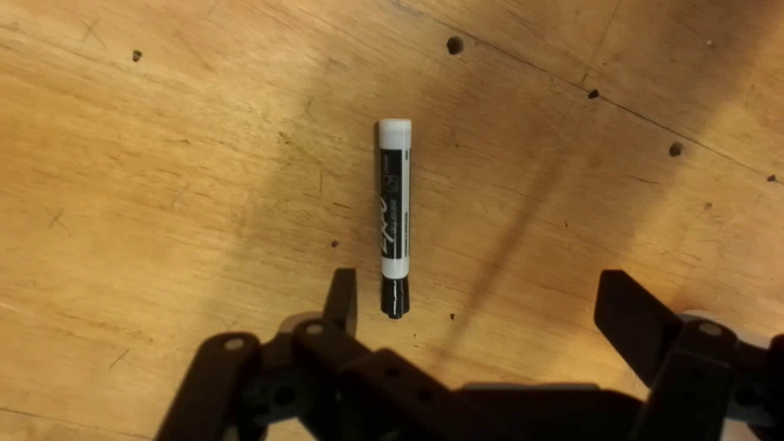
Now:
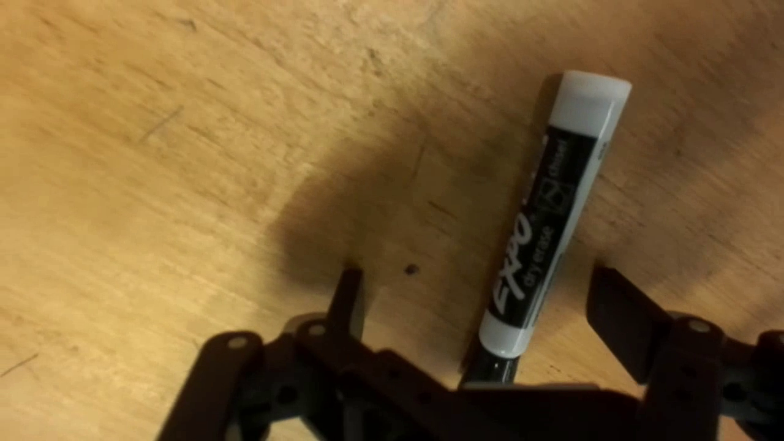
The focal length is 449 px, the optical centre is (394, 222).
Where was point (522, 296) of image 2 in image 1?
[392, 240]
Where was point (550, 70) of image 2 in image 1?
[374, 121]
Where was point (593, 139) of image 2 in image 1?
[400, 150]
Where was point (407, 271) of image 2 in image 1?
[332, 245]
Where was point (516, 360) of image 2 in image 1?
[405, 279]
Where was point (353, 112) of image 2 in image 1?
[279, 165]
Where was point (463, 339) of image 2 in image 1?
[377, 278]
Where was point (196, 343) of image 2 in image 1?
[221, 318]
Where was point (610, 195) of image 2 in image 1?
[430, 175]
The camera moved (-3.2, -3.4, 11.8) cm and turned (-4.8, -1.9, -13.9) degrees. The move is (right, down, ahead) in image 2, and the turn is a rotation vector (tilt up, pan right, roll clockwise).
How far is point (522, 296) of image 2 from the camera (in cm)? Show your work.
In image 1: (392, 240)
Lens distortion: small
Corrected for the turn = (392, 240) rotated by (4.8, 1.9, 13.9) degrees = (407, 204)
Disparity in x = 407 - 522 = -115 px
Pixels from centre = 407 - 394 = 13 px
Depth = (focal length · move right - pixels from centre · move ahead) / disparity = (449 · (-3.2) - 13 · 11.8) / (-115) = (-1436.8 - 153.4) / (-115) = -1590.2 / (-115) = 13.8 cm
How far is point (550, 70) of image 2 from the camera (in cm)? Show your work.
In image 1: (374, 121)
Lens distortion: small
Corrected for the turn = (374, 121) rotated by (4.8, 1.9, 13.9) degrees = (419, 81)
Disparity in x = 419 - 550 = -131 px
Pixels from centre = 419 - 394 = 25 px
Depth = (focal length · move right - pixels from centre · move ahead) / disparity = (449 · (-3.2) - 25 · 11.8) / (-131) = (-1436.8 - 295) / (-131) = -1731.8 / (-131) = 13.2 cm
